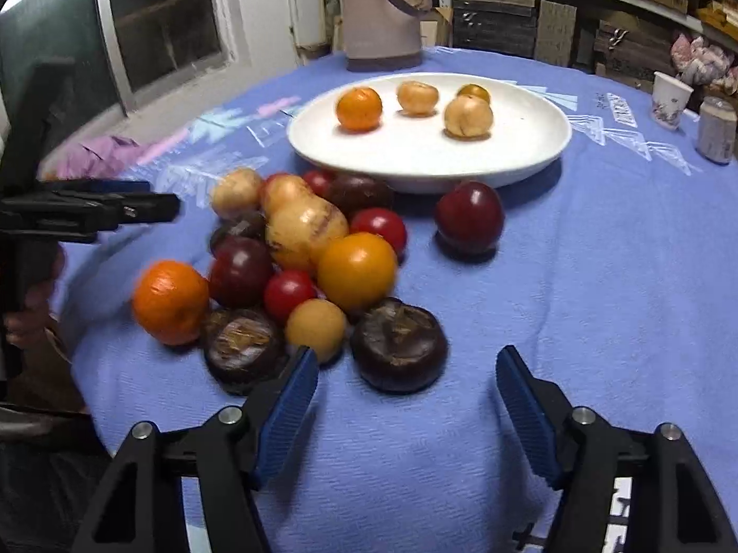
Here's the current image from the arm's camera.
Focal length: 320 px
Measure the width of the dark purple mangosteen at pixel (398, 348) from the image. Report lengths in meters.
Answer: 0.040 meters
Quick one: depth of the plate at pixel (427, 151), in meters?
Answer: 0.265 meters
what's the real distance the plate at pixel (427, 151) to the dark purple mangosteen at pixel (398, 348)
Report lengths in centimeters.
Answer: 19.3 centimeters
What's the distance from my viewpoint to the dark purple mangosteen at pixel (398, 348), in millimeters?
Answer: 126 millimeters
